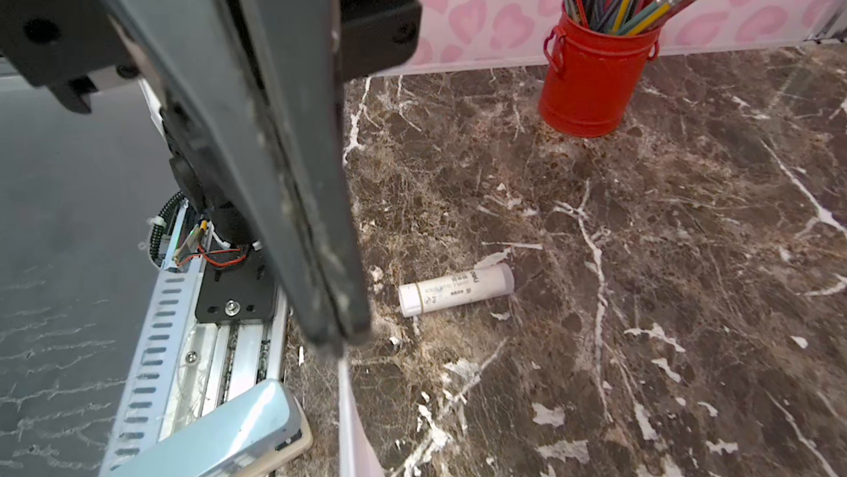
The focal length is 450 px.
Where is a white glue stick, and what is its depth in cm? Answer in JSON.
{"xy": [485, 283], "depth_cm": 38.1}
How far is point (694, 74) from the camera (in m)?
0.554
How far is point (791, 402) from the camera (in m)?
0.329
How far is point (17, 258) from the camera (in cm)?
45.9
